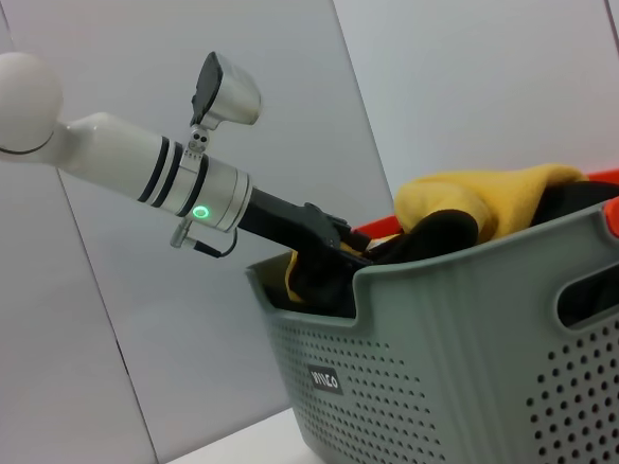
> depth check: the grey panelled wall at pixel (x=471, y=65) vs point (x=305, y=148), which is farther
point (x=305, y=148)
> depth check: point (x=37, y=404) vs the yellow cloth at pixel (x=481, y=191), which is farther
point (x=37, y=404)
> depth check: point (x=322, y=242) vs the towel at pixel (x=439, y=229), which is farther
point (x=322, y=242)
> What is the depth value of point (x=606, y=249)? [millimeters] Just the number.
380
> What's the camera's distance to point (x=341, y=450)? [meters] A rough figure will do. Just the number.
0.52
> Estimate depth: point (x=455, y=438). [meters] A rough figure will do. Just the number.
0.38
